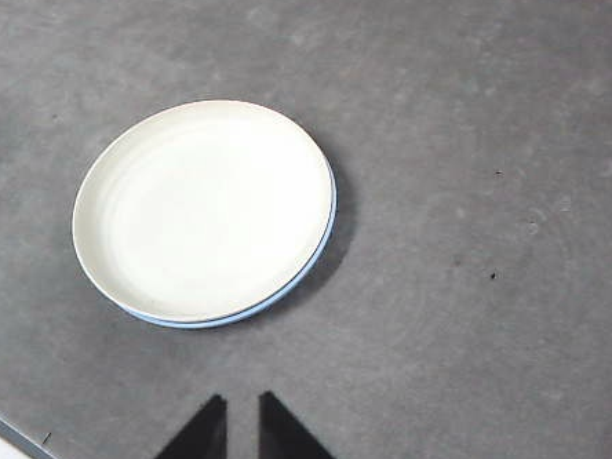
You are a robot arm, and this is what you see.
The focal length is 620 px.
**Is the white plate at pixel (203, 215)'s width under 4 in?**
No

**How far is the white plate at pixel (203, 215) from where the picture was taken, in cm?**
The white plate at pixel (203, 215) sits about 49.5 cm away.

